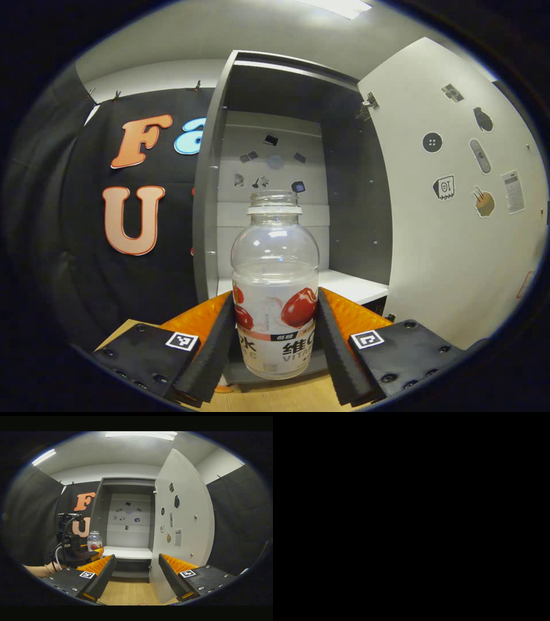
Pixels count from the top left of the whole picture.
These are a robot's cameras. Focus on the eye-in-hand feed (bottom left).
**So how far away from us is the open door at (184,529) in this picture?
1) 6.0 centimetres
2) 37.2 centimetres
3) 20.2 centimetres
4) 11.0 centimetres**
3

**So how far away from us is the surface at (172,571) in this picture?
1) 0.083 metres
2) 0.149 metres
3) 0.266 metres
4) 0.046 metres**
1

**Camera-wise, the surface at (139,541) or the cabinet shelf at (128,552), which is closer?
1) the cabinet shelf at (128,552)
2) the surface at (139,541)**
1

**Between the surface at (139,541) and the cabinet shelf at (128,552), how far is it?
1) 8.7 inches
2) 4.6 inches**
1

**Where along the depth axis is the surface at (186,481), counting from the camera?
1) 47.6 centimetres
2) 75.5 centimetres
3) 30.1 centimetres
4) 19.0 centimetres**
4

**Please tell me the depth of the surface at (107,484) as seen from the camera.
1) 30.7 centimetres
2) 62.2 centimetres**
2

